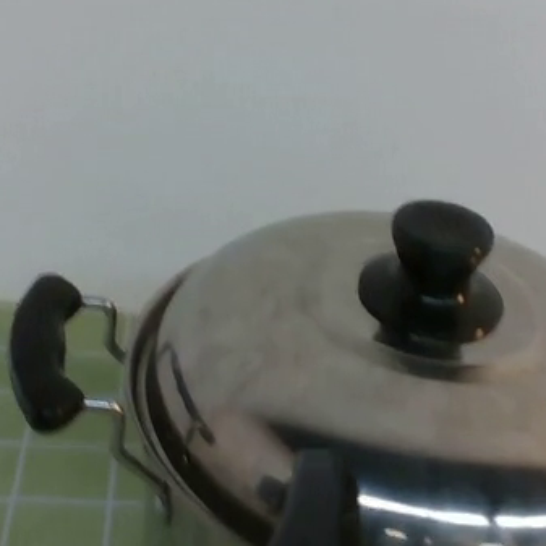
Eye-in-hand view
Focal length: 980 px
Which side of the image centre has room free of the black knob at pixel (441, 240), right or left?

Left.

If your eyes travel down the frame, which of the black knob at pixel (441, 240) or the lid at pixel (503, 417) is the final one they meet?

The lid.

